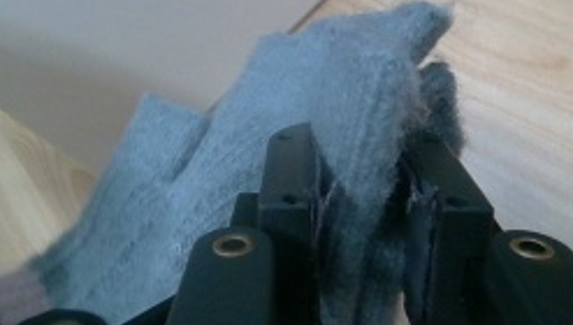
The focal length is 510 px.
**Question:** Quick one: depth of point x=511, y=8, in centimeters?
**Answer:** 28 cm

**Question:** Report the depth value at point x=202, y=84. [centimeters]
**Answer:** 30 cm

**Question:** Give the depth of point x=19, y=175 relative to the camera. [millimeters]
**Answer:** 355 mm

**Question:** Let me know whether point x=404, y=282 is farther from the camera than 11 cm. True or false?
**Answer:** false

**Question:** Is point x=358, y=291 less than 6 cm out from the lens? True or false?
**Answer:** false

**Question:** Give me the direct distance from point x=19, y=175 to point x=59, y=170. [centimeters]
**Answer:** 3 cm

